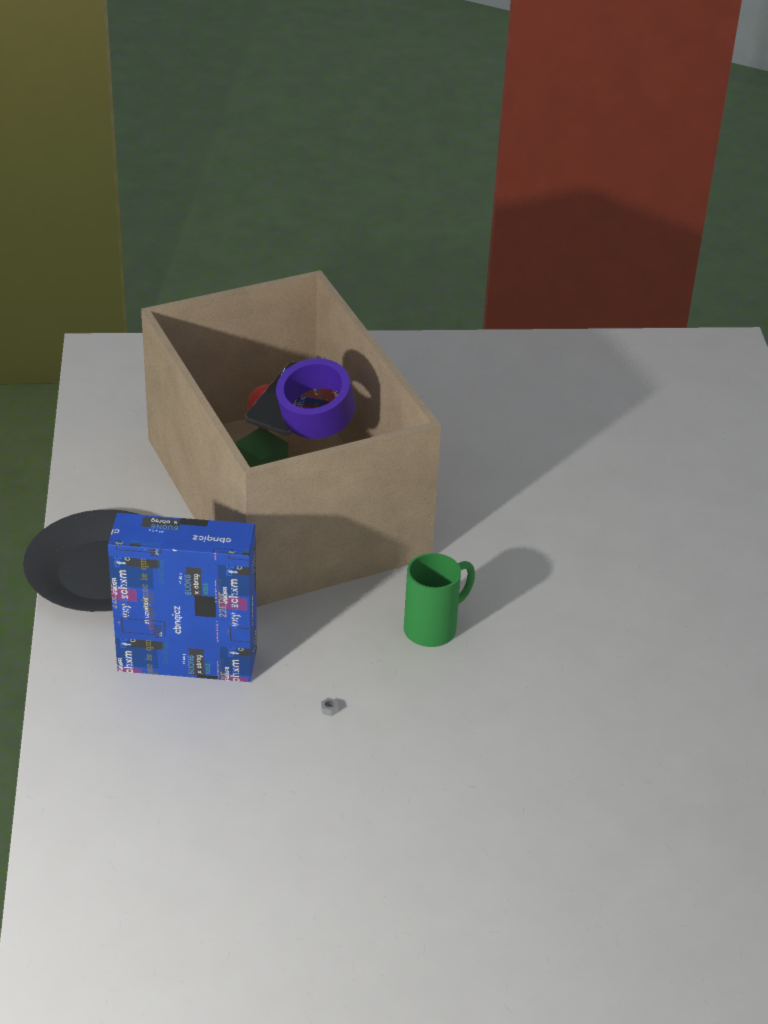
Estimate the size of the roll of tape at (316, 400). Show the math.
True size ≈ 10.5 cm
Opposite edges: (306, 360), (325, 436)
Size in the image = √((325 - 306)² + (436 - 360)²) = 78 px
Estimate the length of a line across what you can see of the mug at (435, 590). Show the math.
True size ≈ 11.5 cm
Opposite edges: (420, 644), (446, 555)
Size in the image = √((446 - 420)² + (644 - 555)²) = 93 px
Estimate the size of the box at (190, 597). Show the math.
True size ≈ 16.9 cm
Opposite edges: (111, 591), (255, 603)
Size in the image = √((255 - 111)² + (603 - 591)²) = 144 px
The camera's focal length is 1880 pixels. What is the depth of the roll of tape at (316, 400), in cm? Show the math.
Depth = focal length × true size / size in the image = 1880 × 10.5 / 78 = 253.1 cm
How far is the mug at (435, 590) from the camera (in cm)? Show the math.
Depth = focal length × true size / size in the image = 1880 × 11.5 / 93 = 232.5 cm
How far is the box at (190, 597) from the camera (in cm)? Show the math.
Depth = focal length × true size / size in the image = 1880 × 16.9 / 144 = 220.6 cm
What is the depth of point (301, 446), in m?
2.64
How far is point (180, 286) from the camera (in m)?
4.59
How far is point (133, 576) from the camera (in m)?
2.19
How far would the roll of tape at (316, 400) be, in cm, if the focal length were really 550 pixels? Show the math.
Depth = focal length × true size / size in the image = 550 × 10.5 / 78 = 74.0 cm
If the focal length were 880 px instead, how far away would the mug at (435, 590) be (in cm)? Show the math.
Depth = focal length × true size / size in the image = 880 × 11.5 / 93 = 108.8 cm
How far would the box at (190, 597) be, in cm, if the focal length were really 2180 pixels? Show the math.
Depth = focal length × true size / size in the image = 2180 × 16.9 / 144 = 255.8 cm
